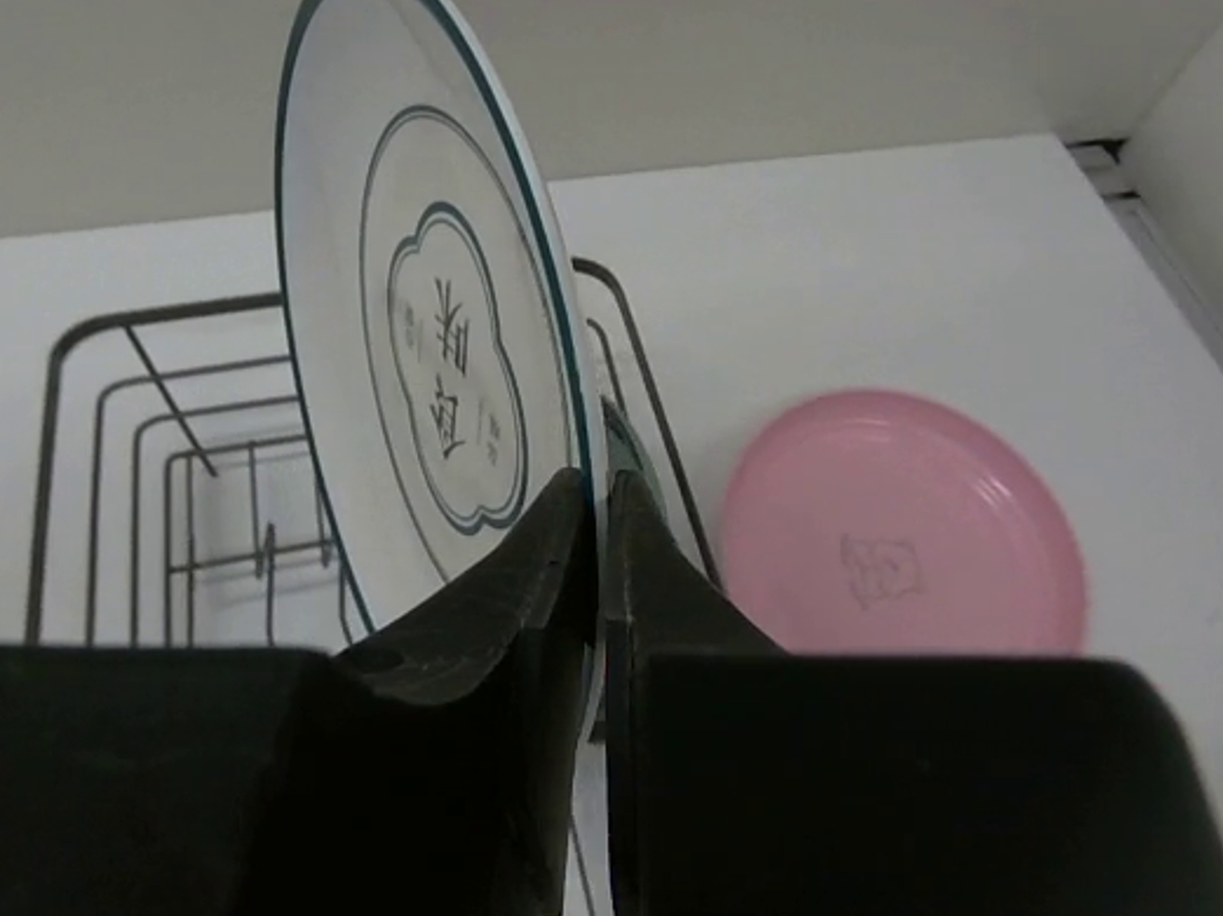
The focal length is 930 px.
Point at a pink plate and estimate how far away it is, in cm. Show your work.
Location: (888, 529)
Opposite edges: (724, 521), (1064, 521)
Apparent span = 1064 − 724 = 340 px
Physical span ≈ 19.0 cm
Depth = focal length × physical span ÷ apparent span = 930 × 19.0 ÷ 340 = 52.0 cm
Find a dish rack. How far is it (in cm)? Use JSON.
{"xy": [179, 529], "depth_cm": 46.1}
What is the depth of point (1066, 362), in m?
0.597
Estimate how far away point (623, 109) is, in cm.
58.4
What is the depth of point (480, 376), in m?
0.186
